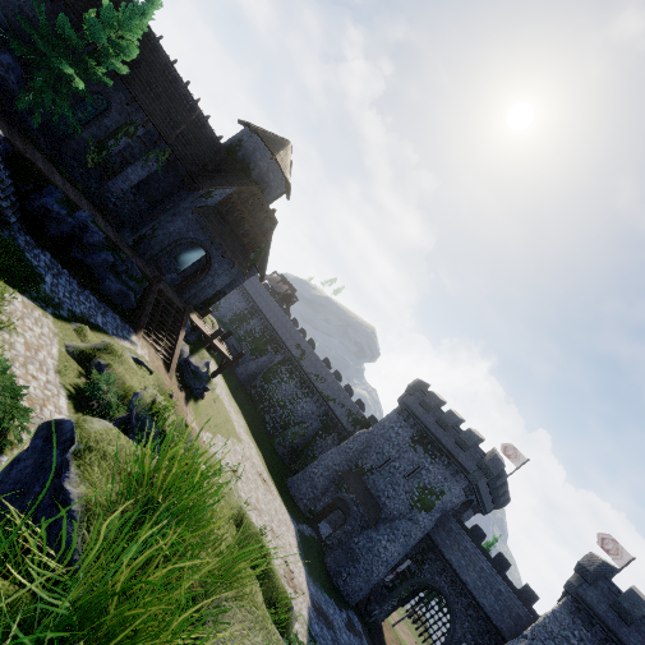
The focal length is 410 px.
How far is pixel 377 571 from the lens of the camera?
32231 mm

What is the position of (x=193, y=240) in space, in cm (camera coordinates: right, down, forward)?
(-867, -542, 2811)

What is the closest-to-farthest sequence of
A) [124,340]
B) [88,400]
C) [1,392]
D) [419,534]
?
[1,392]
[88,400]
[124,340]
[419,534]

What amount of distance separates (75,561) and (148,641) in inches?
26.3

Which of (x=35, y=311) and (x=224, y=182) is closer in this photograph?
(x=35, y=311)

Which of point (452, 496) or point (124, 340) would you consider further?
point (452, 496)

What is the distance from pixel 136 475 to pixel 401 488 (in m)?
36.4

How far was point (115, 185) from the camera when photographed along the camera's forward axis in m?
27.1

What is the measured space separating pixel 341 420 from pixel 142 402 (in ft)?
114

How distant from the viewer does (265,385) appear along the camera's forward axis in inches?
2129

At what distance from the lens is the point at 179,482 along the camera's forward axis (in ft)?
10.5

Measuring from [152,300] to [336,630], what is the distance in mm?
24021

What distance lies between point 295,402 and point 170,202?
29028 mm

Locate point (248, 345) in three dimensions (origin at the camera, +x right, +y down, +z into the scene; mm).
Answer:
(-10844, 3546, 60231)

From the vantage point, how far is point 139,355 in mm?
19893

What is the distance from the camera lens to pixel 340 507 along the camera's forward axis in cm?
3765

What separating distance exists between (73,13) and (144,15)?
3925 millimetres

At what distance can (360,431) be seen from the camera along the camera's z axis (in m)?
40.5

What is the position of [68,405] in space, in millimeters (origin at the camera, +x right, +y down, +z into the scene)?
(-7419, 2460, 11983)

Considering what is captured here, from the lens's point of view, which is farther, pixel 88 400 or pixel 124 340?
pixel 124 340

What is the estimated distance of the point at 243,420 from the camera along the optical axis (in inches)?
1587

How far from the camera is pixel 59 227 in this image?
20.5 m

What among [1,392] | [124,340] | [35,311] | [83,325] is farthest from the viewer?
[124,340]
